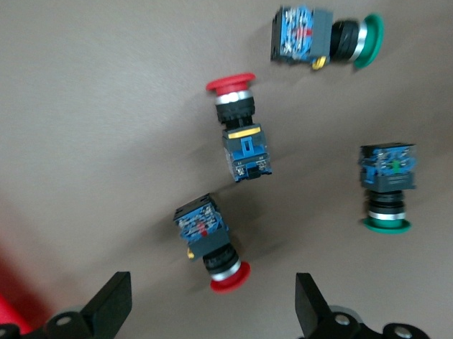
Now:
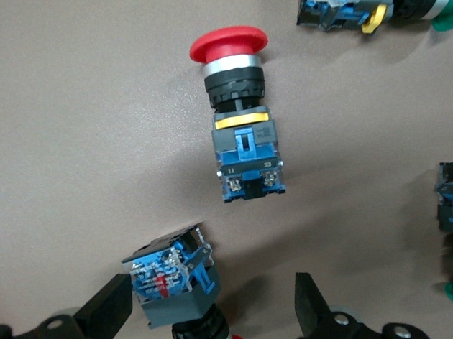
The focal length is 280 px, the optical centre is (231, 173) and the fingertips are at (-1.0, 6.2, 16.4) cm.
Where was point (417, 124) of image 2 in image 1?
[346, 123]
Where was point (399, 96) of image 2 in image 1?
[335, 106]
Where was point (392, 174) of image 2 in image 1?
[333, 155]
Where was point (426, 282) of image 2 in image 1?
[354, 219]
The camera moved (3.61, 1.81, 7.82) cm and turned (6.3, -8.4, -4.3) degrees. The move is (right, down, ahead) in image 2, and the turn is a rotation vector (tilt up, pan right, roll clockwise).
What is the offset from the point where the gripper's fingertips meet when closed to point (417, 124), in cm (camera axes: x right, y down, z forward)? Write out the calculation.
Same point in image 1: (346, 123)
Lens distortion: small
Corrected for the turn = (346, 123) rotated by (-6.3, 8.4, 4.3) degrees = (398, 163)
Disparity in y = 163 - 124 = 39 px
Pixels from centre = 163 - 173 = -10 px
Depth = (focal length × move down - pixels from centre × move ahead) / disparity = (280 × 1.81 - (-10) × 7.82) / 39 = (506.8 - (-78.2)) / 39 = 585 / 39 = 15.0 cm
Right of the camera ≈ 10.1 cm
Down from the camera ≈ -2.7 cm
Offset = (right, down, depth) - fingertips = (10.1, -2.7, 15.0) - (-1.0, 6.2, 16.4) = (11.1, -8.9, -1.4) cm
Would the fingertips close on that exact spot? no
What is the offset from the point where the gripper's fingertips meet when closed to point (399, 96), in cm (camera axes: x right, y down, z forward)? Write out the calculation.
Same point in image 1: (335, 106)
Lens distortion: small
Corrected for the turn = (335, 106) rotated by (-6.3, 8.4, 4.3) degrees = (386, 144)
Disparity in y = 144 - 96 = 48 px
Pixels from centre = 144 - 173 = -29 px
Depth = (focal length × move down - pixels from centre × move ahead) / disparity = (280 × 1.81 - (-29) × 7.82) / 48 = (506.8 - (-226.78)) / 48 = 733.58 / 48 = 15.3 cm
Right of the camera ≈ 9.3 cm
Down from the camera ≈ -4.3 cm
Offset = (right, down, depth) - fingertips = (9.3, -4.3, 15.3) - (-1.0, 6.2, 16.4) = (10.3, -10.5, -1.1) cm
Would the fingertips close on that exact spot? no
